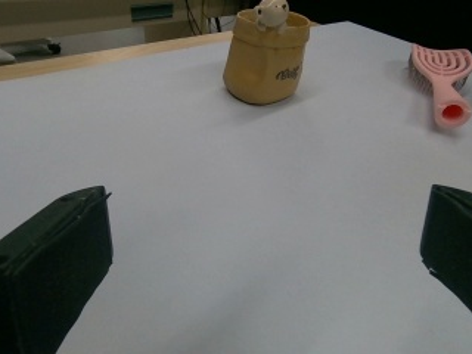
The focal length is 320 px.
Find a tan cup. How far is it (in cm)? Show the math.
Location: (264, 55)
Opposite edges: (255, 104), (272, 28)
Apparent span = √((272 - 255)² + (104 - 28)²) = 78 px
True span ≈ 7.4 cm
Depth = focal length · true span / apparent span = 320 · 7.4 / 78 = 30.4 cm
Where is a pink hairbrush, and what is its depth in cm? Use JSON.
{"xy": [441, 68], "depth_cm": 39.3}
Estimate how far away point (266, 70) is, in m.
0.311
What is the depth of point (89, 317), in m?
0.153
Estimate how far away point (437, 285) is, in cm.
18.7
